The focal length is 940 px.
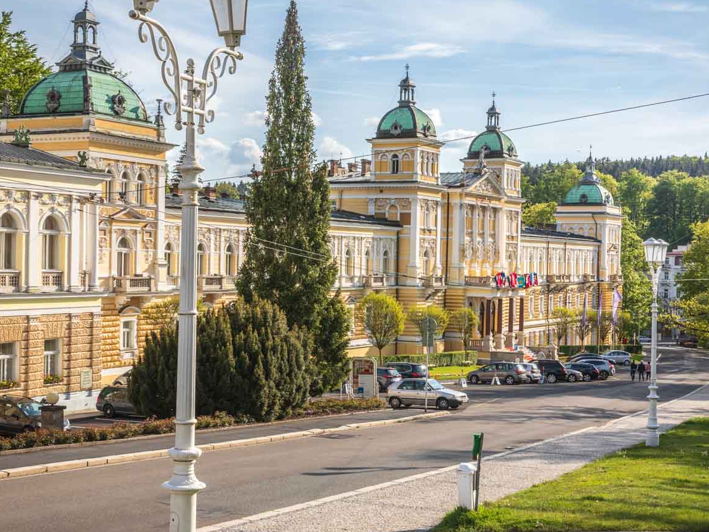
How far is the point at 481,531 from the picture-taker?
15.8m

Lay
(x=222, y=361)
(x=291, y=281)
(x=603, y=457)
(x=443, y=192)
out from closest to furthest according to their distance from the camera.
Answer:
(x=603, y=457) < (x=222, y=361) < (x=291, y=281) < (x=443, y=192)

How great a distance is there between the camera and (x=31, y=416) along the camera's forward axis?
1160 inches

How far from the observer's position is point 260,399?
31741mm

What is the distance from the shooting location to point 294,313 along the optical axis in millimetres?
39120

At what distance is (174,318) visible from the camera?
4288 centimetres

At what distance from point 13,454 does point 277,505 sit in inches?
316

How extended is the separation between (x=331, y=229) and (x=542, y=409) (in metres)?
25.8

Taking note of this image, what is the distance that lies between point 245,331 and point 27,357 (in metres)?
9.69

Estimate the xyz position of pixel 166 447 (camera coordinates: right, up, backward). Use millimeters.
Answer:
(-4932, -4758, -24763)

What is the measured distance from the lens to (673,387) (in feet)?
189

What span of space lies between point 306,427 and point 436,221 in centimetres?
4632

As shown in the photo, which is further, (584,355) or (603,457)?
(584,355)

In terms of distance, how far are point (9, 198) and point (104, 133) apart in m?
7.54

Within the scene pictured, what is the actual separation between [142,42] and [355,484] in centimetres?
1332

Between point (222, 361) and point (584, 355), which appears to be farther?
point (584, 355)

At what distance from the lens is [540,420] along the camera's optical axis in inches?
1420

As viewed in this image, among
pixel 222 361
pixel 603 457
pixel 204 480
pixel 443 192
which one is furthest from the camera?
pixel 443 192

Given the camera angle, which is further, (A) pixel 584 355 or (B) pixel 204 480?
(A) pixel 584 355

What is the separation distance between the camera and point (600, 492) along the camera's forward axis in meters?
18.8

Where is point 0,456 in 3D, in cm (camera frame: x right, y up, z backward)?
(-836, -450, -2239)

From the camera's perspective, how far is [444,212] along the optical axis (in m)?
76.9

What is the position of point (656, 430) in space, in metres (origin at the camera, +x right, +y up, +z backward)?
(8.82, -4.82, -27.26)
